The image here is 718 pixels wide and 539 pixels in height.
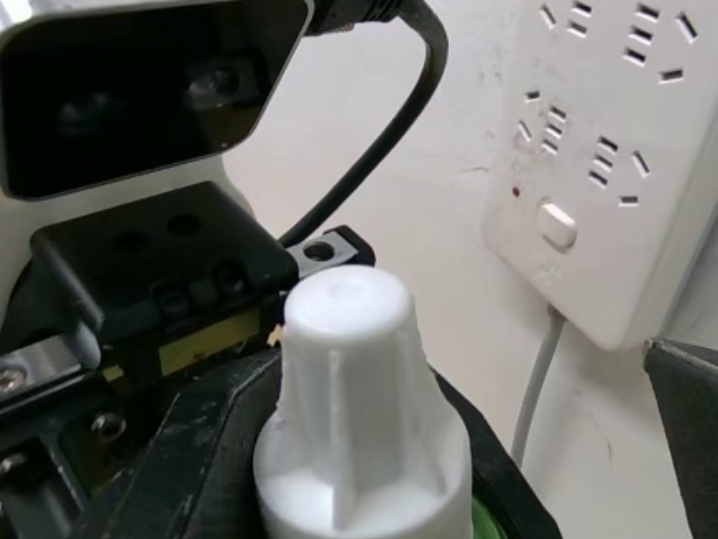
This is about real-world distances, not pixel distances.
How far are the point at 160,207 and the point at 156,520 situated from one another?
80mm

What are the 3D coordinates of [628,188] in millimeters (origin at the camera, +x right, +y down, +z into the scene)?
(86, -26, 199)

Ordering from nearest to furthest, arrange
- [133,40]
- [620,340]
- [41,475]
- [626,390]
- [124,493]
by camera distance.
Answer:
[124,493] → [133,40] → [41,475] → [620,340] → [626,390]

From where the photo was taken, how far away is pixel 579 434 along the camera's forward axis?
0.968ft

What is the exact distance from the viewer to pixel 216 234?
0.428 feet

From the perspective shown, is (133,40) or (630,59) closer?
(133,40)

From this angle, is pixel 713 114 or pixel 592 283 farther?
pixel 592 283

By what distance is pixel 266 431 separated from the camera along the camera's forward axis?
0.08 metres

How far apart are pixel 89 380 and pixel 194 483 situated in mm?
59

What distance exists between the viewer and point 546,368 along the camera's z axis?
0.30m

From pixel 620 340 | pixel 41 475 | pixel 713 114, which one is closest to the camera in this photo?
pixel 41 475

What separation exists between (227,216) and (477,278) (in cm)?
21.5

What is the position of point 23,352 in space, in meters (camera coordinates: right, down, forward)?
(-0.059, 0.015, 0.118)

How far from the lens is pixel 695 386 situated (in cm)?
8.3

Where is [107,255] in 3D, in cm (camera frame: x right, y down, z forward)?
(-4.5, -0.2, 12.2)

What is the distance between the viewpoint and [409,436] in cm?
7.6

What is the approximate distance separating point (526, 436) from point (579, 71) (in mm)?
196

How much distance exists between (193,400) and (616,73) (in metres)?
0.17

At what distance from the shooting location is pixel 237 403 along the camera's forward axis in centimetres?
8.1

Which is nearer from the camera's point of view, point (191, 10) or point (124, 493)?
point (124, 493)

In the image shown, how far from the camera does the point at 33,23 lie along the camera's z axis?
0.08m

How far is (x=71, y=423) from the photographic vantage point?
0.372 ft

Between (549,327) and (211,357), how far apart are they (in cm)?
19.9
